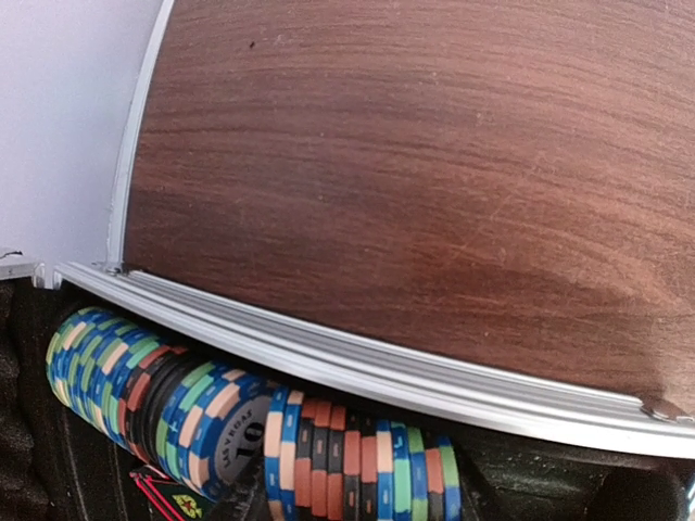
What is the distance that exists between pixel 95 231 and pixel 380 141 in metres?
0.180

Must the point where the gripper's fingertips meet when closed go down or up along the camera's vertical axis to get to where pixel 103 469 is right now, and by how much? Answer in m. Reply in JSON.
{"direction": "down", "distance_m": 0.028}

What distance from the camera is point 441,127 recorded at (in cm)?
9.5

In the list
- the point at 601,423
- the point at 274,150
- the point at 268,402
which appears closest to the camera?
the point at 601,423

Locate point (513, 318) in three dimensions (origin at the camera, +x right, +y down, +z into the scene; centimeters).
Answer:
(4.2, 1.3, 9.3)

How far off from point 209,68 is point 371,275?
95 mm

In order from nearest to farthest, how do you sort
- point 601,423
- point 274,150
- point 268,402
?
point 601,423
point 268,402
point 274,150

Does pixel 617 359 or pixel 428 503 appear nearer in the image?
pixel 428 503

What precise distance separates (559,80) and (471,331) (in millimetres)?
78

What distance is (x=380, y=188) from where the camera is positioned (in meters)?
0.100

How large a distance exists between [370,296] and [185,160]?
0.081 meters

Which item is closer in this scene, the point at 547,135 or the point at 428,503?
the point at 428,503

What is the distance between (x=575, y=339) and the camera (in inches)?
3.52

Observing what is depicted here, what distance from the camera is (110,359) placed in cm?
8.2

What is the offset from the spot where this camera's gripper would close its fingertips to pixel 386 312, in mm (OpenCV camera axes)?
(7, -41, 8)

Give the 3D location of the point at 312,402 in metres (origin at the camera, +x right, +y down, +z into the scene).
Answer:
(-0.011, 0.031, 0.082)

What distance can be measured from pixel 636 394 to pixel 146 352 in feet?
0.467

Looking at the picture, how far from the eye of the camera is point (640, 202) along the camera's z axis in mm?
82

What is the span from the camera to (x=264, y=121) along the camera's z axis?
0.351 feet

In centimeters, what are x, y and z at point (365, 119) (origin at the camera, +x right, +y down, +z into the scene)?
(0.2, -4.4, 10.0)

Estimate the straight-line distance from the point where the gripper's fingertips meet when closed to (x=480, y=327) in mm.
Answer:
49

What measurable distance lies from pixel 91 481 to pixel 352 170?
155mm

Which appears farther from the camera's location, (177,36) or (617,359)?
(177,36)

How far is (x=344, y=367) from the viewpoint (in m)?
0.075

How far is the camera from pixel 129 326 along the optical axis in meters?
0.094

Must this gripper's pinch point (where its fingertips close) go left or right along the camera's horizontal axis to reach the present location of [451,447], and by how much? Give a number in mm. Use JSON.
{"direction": "right", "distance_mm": 20}

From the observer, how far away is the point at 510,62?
88 mm
